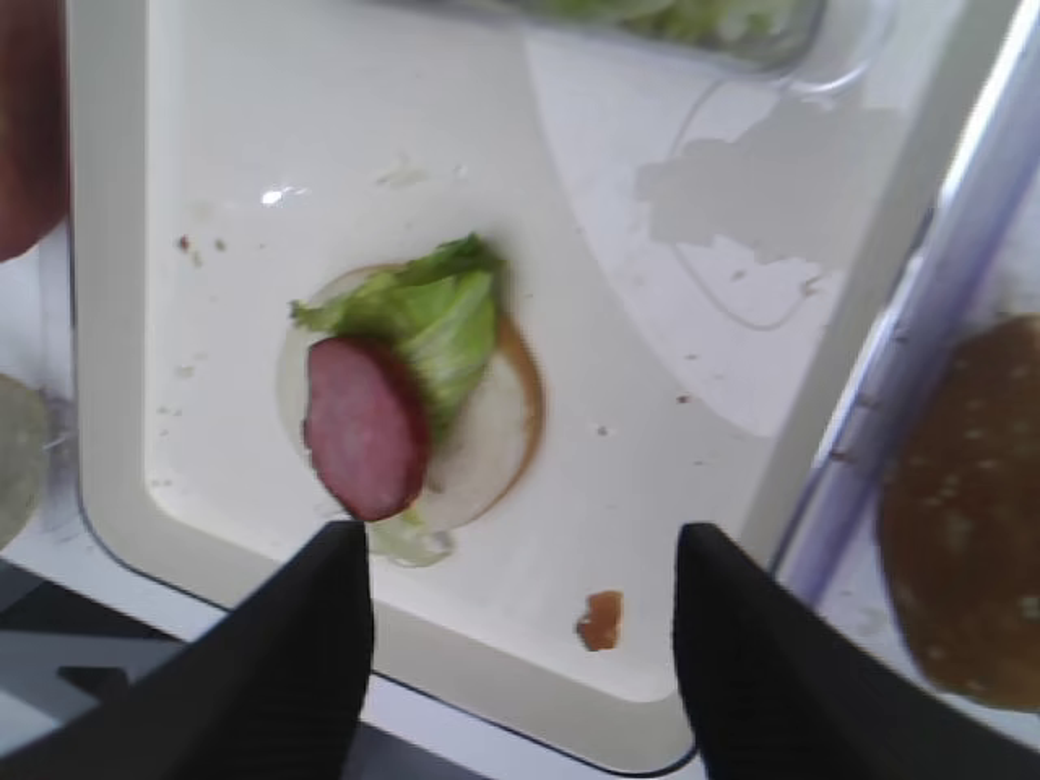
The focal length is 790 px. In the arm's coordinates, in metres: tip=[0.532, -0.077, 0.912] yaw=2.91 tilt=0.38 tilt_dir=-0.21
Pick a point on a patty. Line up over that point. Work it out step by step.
Patty: pixel (366, 426)
Where the gripper would land: (687, 320)
Offset right in the picture ≈ -0.086 m
Offset up in the picture ≈ -0.032 m
Picture right, in the arm's axes = (cos(yaw), sin(yaw)) = (cos(2.91), sin(2.91)) = (-0.973, 0.230)
Picture up, in the arm's axes = (-sin(yaw), cos(yaw)) = (-0.230, -0.973)
Move = offset right × picture right + offset up × picture up = -0.086 × (-0.973, 0.230) + (-0.032) × (-0.230, -0.973) = (0.091, 0.011) m
New position = tip + move = (0.532, -0.077) + (0.091, 0.011) = (0.623, -0.066) m
Length of the move = √(0.091² + 0.011²) = 0.092 m
Lined up before the move (within 0.02 m)? 0.092 ≥ 0.02, so no
